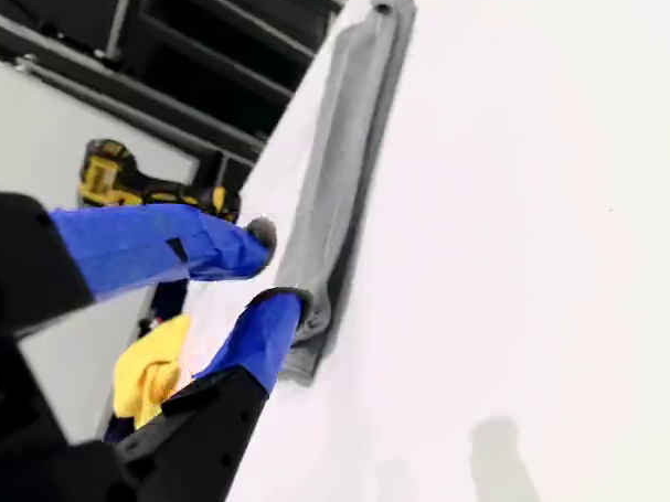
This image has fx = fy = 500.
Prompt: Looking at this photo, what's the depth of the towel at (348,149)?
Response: 31.5 centimetres

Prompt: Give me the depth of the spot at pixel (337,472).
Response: 23.9 centimetres

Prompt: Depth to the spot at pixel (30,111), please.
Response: 109.0 centimetres

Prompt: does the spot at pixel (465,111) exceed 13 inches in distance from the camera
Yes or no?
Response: no

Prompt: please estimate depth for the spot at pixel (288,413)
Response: 30.9 centimetres

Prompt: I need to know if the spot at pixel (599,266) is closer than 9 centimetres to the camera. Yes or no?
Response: no

